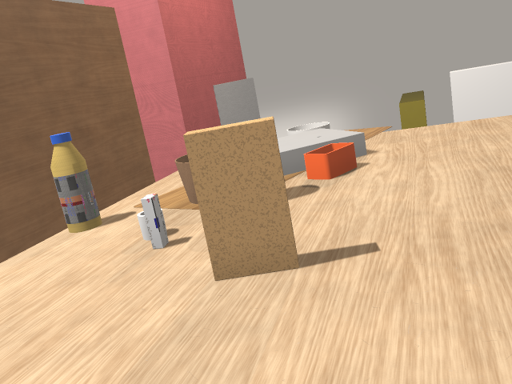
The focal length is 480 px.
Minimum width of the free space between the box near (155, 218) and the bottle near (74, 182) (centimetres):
19.4
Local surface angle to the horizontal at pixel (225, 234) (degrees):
90
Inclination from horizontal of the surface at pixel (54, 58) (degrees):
90
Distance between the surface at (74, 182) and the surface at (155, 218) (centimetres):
22.1
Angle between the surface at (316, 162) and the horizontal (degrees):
90
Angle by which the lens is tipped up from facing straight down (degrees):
77
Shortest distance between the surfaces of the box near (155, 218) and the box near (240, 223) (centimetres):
13.3
